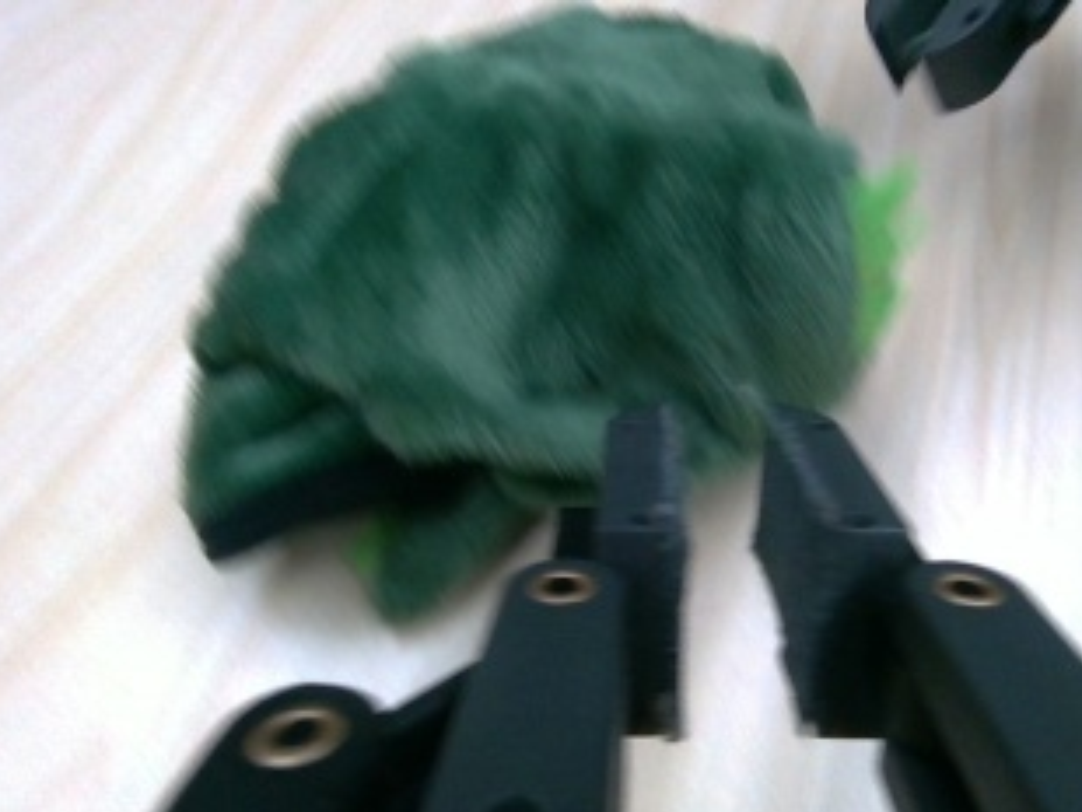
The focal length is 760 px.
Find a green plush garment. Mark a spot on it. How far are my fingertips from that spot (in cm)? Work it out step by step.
Where the fingertips would meet: at (716, 470), depth ≈ 11.4 cm
Green plush garment: at (544, 246), depth ≈ 15.4 cm
Ahead = object depth - fingertip depth = 15.4 - 11.4 = 4.0 cm
Right of the fingertips ≈ -3.1 cm
Down from the fingertips ≈ -4.3 cm
Straight-line distance = √(ahead² + right² + down²) = √(4.0² + (-3.1)² + (-4.3)²) = 6.6 cm
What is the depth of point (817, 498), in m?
0.08
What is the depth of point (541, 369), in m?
0.16
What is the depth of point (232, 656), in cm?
16.3
